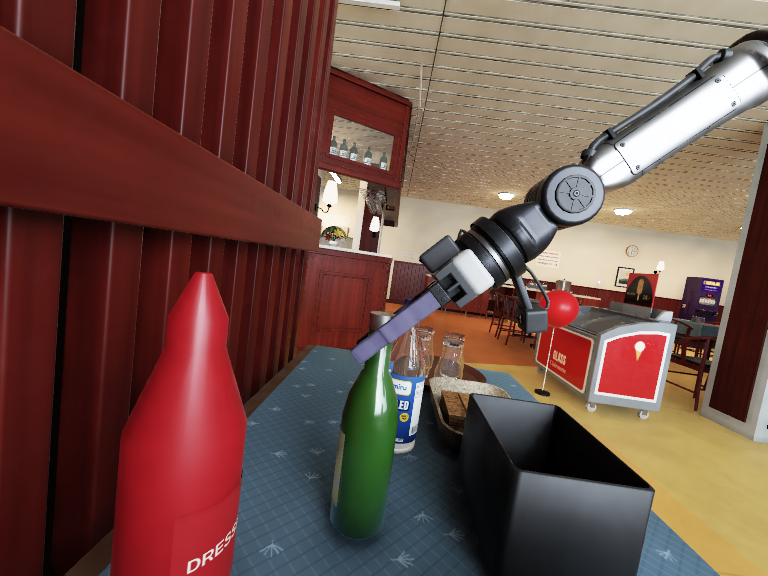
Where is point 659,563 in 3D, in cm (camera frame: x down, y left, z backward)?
(30.5, -30.5, -36.3)

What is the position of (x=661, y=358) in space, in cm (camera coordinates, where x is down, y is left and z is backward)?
(60.0, -236.1, -278.4)

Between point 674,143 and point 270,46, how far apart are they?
2.290 feet

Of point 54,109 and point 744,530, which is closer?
point 54,109

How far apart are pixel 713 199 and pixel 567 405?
5.040 m

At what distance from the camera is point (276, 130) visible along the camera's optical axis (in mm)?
686

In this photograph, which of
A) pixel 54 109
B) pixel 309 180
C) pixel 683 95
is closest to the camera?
pixel 54 109

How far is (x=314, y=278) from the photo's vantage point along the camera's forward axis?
10.539 ft

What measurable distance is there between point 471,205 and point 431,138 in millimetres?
4270

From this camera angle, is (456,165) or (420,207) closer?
(456,165)

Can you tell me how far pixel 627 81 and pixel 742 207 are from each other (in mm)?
4942

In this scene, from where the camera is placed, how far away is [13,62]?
208mm

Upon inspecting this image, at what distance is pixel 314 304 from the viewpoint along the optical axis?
3248 mm

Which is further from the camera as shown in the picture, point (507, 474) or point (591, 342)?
point (591, 342)

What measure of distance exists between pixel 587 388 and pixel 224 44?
335.5 cm

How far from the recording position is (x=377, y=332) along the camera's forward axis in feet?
1.036

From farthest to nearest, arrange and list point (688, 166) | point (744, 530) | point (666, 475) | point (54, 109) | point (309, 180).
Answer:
point (688, 166) > point (666, 475) > point (744, 530) > point (309, 180) > point (54, 109)

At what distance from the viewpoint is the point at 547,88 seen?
2.928 metres

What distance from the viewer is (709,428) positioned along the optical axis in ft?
9.473

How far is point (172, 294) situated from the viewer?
430 mm

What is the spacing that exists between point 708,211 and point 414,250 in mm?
5784

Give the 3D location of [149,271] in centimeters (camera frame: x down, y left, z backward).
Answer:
(-2.1, 30.1, -42.0)

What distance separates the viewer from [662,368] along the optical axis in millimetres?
2791
